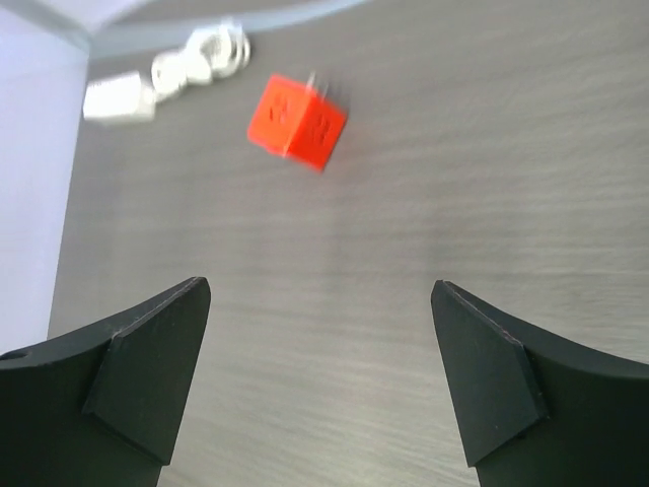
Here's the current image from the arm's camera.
what depth is the point at <203, 140> at
Use a full sentence.
The point at <203, 140> appears at a camera distance of 19.8 inches.
What is the depth value of the point at <418, 379>? Use a full sentence.
The range from the camera to the point at <418, 379> is 12.3 inches.
Does the point at <161, 69> or the point at <564, 240> sit farther from the camera? Use a full sentence.
Depth comparison of the point at <161, 69> and the point at <564, 240>: the farther is the point at <161, 69>.
Need depth of the point at <588, 221> from the camera. Use a full sentence.
The distance between the lens and the point at <588, 221> is 10.4 inches.
The point at <398, 326> is how far from the camera? Use a full sentence.
The depth of the point at <398, 326> is 12.9 inches.
Can you tell how far the point at <518, 266> is from the camera? Use a full sentence.
The depth of the point at <518, 266> is 11.2 inches.
